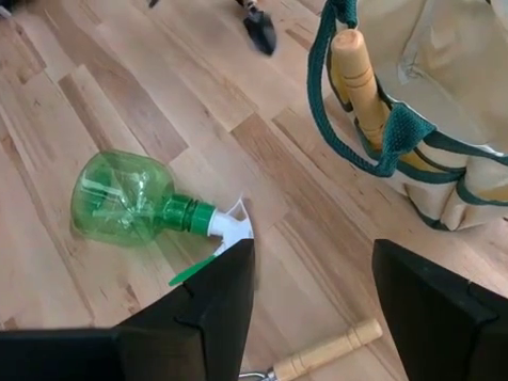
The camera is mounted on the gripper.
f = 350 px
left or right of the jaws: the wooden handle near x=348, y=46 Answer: right
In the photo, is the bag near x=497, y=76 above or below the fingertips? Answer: above
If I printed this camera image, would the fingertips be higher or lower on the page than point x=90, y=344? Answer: higher
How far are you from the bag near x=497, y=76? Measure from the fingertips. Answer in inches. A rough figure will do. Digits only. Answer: 10
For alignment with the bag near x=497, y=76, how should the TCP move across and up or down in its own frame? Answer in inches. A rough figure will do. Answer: 6 to the right, 2 up
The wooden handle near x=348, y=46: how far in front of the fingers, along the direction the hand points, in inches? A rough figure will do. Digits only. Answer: 4
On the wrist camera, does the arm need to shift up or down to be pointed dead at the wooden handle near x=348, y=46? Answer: up
